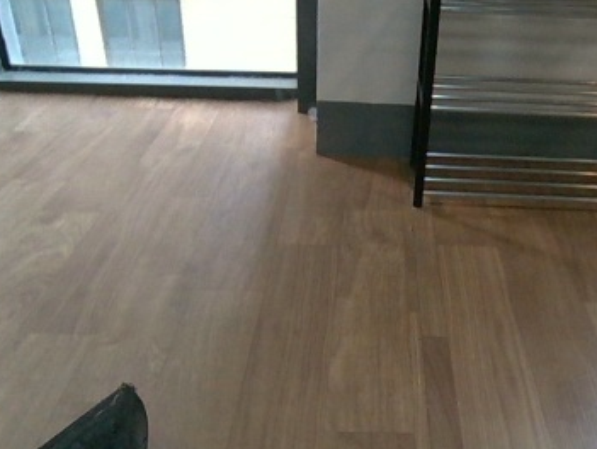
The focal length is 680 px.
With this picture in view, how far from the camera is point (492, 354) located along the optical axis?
85.0 centimetres

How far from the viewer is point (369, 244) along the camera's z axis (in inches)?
43.07

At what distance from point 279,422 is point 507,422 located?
0.852ft

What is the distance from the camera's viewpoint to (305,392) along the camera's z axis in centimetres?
80.3

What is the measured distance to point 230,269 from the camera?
1040 mm

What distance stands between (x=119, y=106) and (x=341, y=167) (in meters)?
0.617

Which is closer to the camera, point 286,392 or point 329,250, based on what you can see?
point 286,392

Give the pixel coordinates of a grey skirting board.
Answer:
[364,131]

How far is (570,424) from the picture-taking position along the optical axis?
739mm

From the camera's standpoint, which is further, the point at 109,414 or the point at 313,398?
the point at 313,398

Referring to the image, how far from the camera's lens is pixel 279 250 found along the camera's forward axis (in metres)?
1.086

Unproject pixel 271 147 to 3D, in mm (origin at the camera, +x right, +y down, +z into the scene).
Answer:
(-54, -159, 1441)

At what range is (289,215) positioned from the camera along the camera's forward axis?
118.5cm

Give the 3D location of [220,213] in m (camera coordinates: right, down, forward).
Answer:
(-0.133, -0.017, 1.197)

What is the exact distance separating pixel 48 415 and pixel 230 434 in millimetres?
214

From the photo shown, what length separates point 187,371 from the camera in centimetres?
84.2

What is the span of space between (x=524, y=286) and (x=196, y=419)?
51.5 centimetres

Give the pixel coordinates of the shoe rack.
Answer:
(563, 104)

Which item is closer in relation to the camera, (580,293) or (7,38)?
(580,293)
